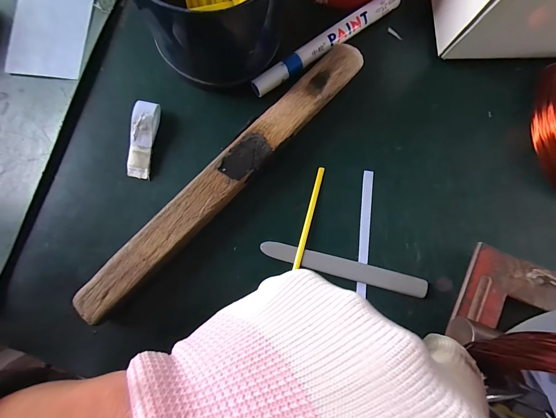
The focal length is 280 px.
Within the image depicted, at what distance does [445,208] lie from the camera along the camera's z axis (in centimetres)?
22.8

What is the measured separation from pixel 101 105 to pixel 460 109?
0.296m

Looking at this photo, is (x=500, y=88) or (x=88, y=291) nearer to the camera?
(x=88, y=291)

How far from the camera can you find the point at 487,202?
22.8 cm

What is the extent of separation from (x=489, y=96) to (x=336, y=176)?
15.0 centimetres

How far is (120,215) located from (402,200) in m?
0.227

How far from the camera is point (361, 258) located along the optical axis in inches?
8.67

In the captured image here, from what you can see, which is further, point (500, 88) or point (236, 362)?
point (500, 88)

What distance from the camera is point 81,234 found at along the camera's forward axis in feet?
0.724

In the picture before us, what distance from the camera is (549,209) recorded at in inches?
9.02

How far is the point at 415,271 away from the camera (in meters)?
0.220

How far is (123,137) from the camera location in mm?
216

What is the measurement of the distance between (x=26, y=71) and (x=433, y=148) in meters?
0.333

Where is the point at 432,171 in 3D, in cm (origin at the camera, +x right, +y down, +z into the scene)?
(12.8, -3.1, 22.9)

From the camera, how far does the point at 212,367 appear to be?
9.9cm

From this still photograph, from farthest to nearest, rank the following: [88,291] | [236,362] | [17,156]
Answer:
[17,156]
[88,291]
[236,362]

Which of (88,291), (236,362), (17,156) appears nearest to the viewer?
(236,362)

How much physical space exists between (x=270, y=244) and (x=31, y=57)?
24.0 cm

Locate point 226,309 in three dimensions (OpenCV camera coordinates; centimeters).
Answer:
(-2.1, 4.0, 11.1)

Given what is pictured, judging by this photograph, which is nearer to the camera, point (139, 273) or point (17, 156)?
point (139, 273)

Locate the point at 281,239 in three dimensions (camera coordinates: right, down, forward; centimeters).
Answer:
(0.3, 2.4, 22.2)

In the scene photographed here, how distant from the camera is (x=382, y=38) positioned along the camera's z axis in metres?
0.240

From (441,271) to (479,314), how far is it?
4.0cm
